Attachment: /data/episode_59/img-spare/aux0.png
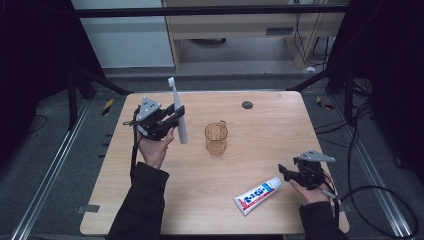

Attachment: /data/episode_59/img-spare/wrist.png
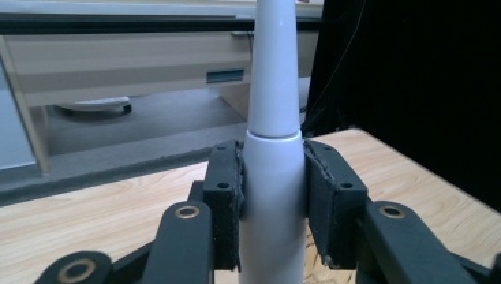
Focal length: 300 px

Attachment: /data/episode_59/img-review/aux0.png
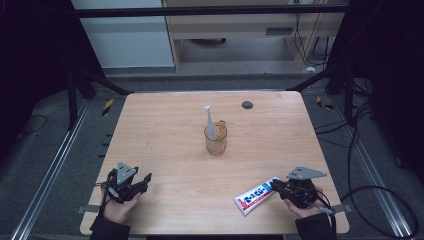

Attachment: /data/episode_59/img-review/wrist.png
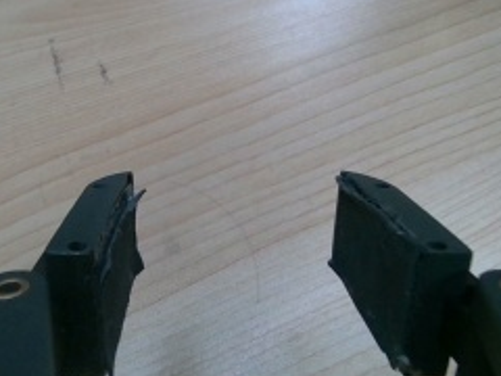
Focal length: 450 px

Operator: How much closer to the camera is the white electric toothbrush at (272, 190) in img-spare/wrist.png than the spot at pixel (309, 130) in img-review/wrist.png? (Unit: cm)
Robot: 10.0
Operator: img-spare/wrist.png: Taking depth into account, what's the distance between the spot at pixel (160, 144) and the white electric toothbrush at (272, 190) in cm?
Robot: 152.1
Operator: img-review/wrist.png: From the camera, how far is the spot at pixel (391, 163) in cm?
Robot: 18.1
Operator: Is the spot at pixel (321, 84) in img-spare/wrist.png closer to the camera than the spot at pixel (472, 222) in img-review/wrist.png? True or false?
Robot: False
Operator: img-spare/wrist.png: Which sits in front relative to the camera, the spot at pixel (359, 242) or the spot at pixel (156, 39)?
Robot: spot at pixel (359, 242)
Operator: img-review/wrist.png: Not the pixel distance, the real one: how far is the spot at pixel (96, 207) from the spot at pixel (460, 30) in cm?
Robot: 20.5
